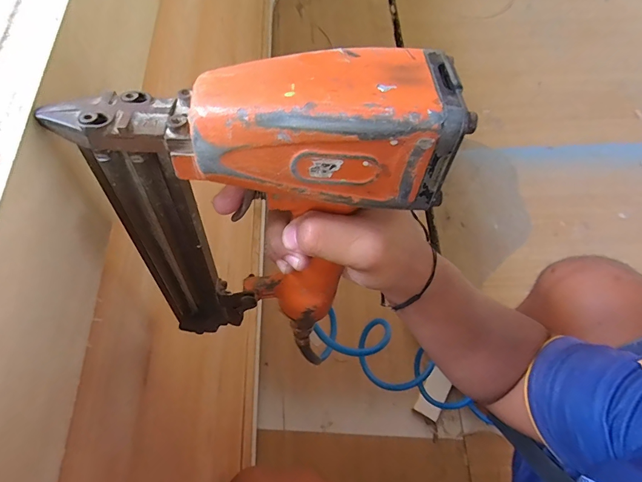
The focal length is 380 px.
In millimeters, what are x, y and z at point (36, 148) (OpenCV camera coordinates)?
(-123, -40, 162)

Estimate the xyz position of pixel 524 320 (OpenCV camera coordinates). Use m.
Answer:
(0.188, 0.073, 0.346)

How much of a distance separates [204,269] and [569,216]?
0.933m

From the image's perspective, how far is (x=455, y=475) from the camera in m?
0.702

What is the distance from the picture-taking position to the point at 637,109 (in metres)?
1.012

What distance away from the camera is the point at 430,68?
15.7 centimetres

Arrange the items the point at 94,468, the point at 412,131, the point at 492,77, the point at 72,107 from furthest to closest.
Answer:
the point at 492,77 → the point at 94,468 → the point at 72,107 → the point at 412,131

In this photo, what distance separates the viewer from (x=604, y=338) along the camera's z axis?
34.4 cm

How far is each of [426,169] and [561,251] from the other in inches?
35.03

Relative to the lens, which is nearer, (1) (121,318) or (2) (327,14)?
(1) (121,318)

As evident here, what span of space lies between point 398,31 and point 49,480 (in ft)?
4.243

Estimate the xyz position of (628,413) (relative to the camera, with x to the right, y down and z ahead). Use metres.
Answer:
(0.194, 0.109, 0.237)

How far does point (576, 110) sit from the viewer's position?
40.79 inches

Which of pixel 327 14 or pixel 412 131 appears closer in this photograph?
pixel 412 131

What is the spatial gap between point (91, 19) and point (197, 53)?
10.15 inches

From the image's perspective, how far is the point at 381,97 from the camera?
0.143 meters

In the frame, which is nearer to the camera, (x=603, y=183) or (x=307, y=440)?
(x=307, y=440)

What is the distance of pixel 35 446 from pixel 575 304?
1.381 feet

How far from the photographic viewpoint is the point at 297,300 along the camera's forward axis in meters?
0.273

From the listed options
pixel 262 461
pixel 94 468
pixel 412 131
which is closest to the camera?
pixel 412 131

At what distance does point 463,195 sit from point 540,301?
0.563 meters

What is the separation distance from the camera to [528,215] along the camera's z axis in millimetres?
909

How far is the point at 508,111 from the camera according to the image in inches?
43.03
